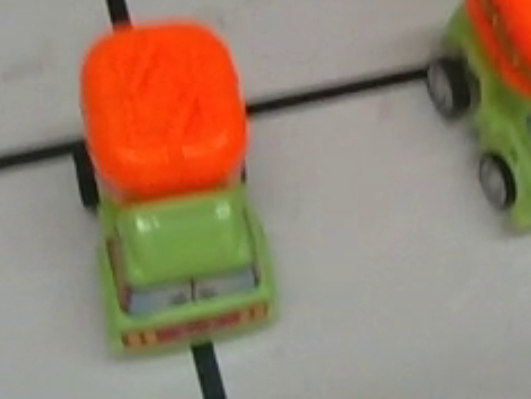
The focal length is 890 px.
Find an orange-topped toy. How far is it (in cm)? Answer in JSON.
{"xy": [185, 267], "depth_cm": 14.0}
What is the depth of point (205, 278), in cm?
14.2
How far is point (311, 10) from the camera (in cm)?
19.3
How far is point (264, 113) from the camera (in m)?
0.182
